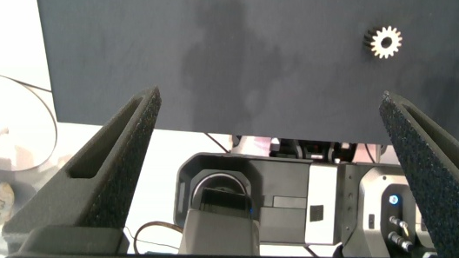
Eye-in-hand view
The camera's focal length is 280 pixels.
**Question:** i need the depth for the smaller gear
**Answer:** 36.8 cm.

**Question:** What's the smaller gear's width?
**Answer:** 4.0 cm.

